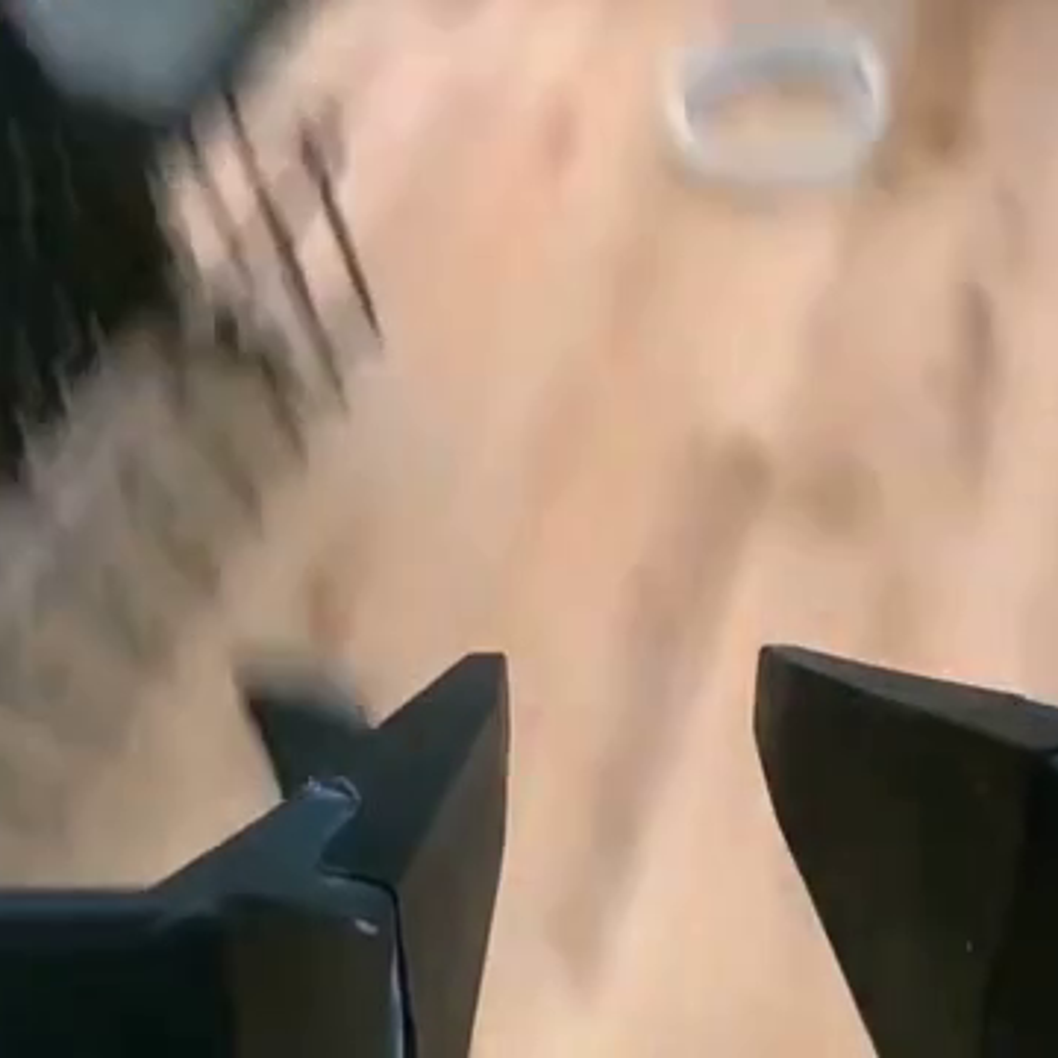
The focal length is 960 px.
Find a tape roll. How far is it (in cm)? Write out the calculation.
Pixel: (783, 95)
Edge pixels: (668, 105), (886, 105)
Apparent span = 886 - 668 = 218 px
True span ≈ 9.9 cm
Depth = focal length · true span / apparent span = 960 · 9.9 / 218 = 43.6 cm
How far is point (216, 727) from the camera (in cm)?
34.4
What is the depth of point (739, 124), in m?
0.449
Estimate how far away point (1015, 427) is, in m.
0.343
